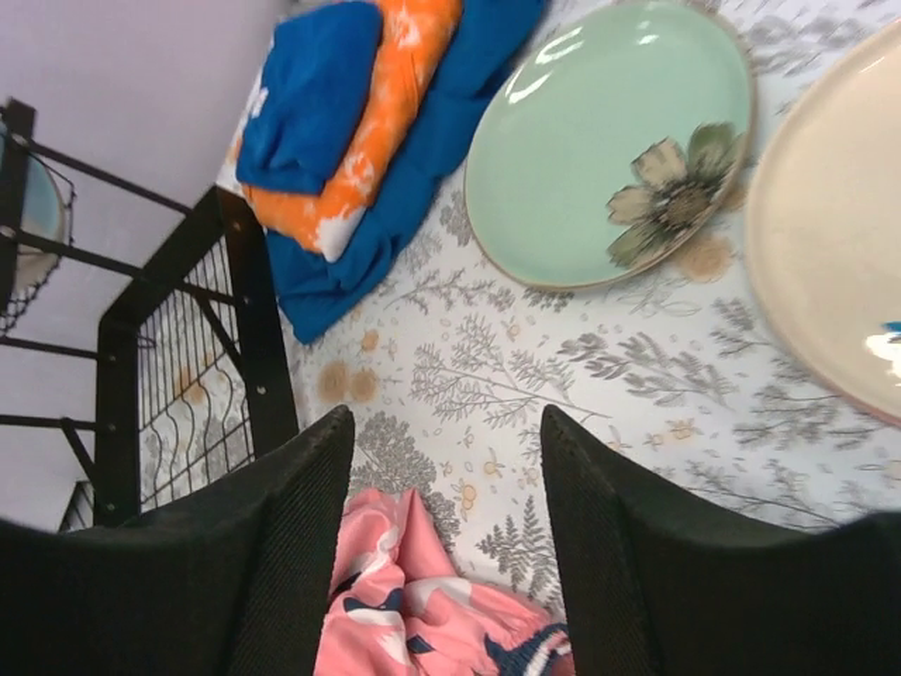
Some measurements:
**If the image were rotated 180 degrees, which side would the plate at (x=608, y=148) be on, right or left? Return JSON.**
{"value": "left"}

**If the plate at (x=608, y=148) were pushed a little toward the right edge of the frame, would it get farther from the centre? Return JSON.**
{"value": "yes"}

